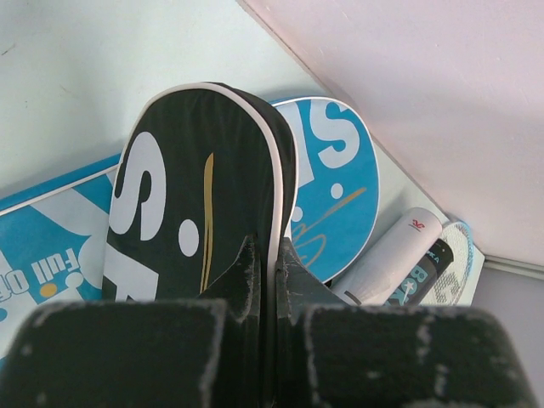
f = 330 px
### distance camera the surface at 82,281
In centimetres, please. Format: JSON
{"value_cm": 27.8}

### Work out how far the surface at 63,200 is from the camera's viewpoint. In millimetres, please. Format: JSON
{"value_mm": 261}

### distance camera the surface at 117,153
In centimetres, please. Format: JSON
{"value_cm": 29.0}

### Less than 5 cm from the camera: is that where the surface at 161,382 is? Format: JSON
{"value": true}

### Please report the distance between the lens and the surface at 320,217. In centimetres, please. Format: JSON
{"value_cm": 43.1}

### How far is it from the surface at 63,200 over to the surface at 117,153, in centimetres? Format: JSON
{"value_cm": 5.9}

